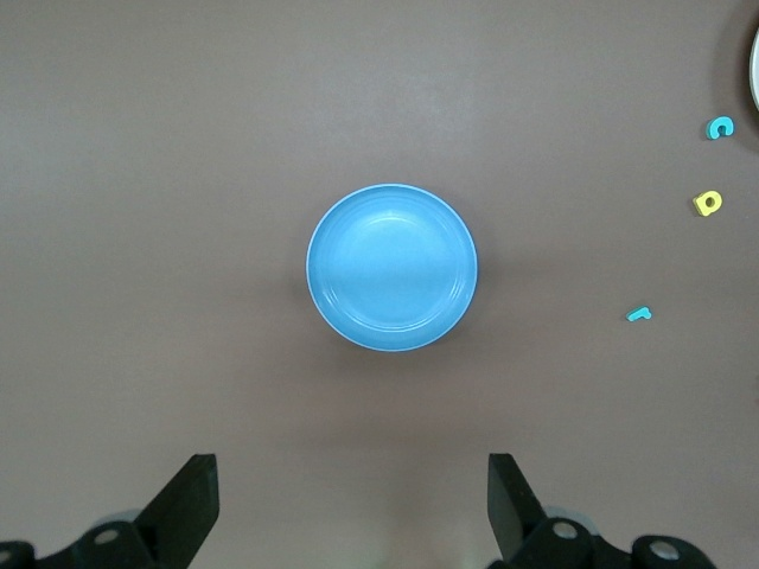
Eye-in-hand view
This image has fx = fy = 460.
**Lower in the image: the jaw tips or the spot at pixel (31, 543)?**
The spot at pixel (31, 543) is lower in the image.

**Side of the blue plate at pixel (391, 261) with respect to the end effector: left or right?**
Right, I think.

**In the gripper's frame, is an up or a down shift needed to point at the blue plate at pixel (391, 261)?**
It's up.

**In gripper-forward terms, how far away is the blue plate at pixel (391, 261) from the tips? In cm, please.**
The blue plate at pixel (391, 261): 38.9 cm.

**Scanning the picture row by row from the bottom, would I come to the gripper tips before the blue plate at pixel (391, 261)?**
Yes.

